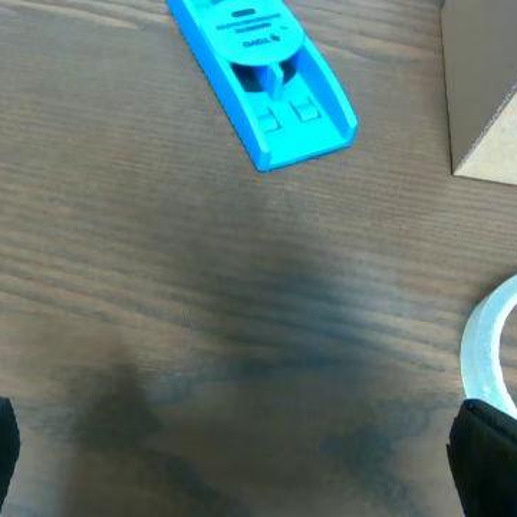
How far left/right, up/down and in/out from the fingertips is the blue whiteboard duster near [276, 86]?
2.3 cm right / 4.7 cm up / 17.7 cm forward
